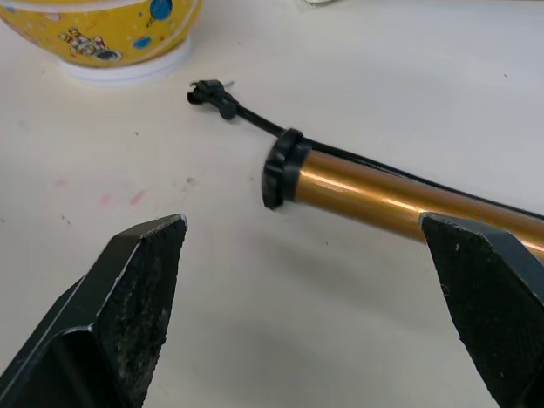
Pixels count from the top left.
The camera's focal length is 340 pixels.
I want the one farther from the camera, point (85, 298) or point (50, 30). Format: JSON
Answer: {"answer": "point (50, 30)"}
If I'm looking through this camera, how far away is point (363, 208)? Use centimeters. Format: JSON
Answer: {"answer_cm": 17.6}
Is point (146, 337) less than 3.5cm out from the lens? Format: JSON
Answer: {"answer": false}
What is the distance between the camera and point (187, 167)? Use centimeters. Format: JSON
Answer: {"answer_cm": 22.5}
Tell me the distance from the viewpoint to point (130, 255). Use centimeters. Format: JSON
Answer: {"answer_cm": 6.8}
i need the depth for point (493, 212)
Use centimeters. Format: JSON
Answer: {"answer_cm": 16.5}
